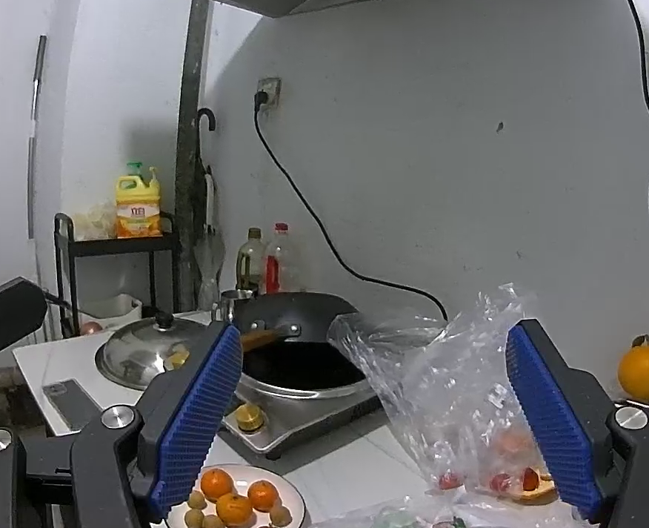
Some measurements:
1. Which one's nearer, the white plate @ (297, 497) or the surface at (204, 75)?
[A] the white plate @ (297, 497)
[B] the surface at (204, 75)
A
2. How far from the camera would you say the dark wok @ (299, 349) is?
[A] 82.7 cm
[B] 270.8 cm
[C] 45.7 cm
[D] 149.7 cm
A
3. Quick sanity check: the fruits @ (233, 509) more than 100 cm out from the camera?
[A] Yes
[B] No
B
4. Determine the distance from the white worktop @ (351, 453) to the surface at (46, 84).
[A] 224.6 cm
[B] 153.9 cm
B
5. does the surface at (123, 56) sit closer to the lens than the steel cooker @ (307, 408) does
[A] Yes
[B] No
B
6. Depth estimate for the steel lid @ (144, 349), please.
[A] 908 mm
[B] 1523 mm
A
